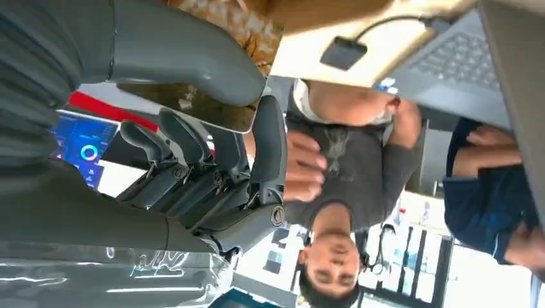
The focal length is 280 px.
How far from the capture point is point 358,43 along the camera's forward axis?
0.364 meters

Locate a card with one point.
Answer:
[193, 105]
